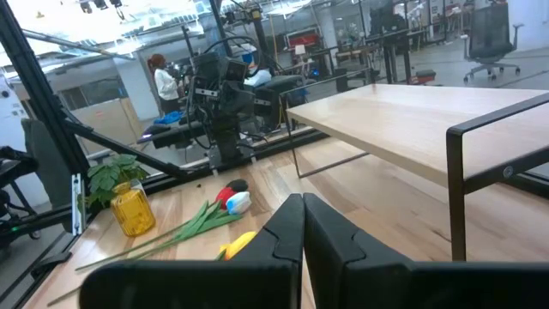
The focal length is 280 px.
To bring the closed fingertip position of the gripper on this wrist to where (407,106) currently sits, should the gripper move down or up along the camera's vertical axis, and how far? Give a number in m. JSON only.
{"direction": "up", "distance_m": 0.082}

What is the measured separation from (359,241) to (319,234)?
0.013 m

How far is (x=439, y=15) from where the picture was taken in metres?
3.894

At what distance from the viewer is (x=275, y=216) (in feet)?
0.272

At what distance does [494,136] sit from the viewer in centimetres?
22.2

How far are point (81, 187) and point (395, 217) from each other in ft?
2.259

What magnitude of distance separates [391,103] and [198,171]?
1.707 feet

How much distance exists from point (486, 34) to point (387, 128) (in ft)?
16.520

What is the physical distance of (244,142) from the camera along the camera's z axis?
80.3 cm

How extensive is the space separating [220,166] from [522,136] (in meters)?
0.629

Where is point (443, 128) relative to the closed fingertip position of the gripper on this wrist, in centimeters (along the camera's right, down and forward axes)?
(15.0, -4.5, 15.6)

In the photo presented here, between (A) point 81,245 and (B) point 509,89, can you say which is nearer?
(B) point 509,89

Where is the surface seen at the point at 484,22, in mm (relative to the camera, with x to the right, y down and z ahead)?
(2998, -1913, 3960)

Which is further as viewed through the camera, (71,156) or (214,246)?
(71,156)

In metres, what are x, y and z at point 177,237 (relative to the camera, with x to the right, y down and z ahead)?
(-0.171, 0.141, 0.482)

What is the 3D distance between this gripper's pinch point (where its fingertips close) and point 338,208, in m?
0.360

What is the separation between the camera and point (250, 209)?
0.517 meters

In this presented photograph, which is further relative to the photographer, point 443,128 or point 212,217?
point 212,217

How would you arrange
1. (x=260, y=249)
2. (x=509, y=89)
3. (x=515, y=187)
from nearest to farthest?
(x=260, y=249) < (x=509, y=89) < (x=515, y=187)

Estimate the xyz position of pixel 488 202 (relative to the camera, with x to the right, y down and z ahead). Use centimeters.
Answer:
(28.7, 6.2, 37.2)

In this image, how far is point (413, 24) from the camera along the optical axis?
3892mm

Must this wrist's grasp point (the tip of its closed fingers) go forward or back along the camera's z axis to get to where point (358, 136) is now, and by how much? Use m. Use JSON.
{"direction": "forward", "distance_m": 0.193}

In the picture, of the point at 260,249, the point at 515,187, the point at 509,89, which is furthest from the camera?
the point at 515,187

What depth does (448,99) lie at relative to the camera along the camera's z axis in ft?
1.128

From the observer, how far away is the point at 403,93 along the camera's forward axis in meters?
0.429

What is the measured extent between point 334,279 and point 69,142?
0.777 meters

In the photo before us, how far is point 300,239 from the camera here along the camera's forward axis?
6.9 cm
